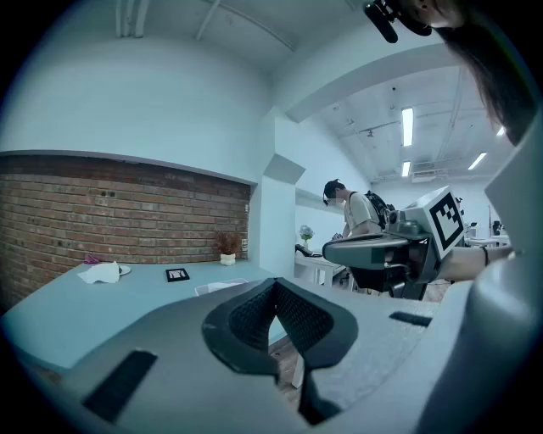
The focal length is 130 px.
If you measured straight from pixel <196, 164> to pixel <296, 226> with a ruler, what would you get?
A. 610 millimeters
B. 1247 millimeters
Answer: B
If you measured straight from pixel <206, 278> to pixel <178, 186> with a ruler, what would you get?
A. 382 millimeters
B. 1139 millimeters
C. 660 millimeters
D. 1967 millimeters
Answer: C
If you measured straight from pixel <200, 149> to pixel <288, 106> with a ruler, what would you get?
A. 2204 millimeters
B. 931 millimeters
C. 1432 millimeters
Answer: B
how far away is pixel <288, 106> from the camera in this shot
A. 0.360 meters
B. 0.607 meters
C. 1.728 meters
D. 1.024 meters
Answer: D
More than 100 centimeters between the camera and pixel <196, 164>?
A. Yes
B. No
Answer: B
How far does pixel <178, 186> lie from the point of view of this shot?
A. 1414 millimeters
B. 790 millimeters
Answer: B
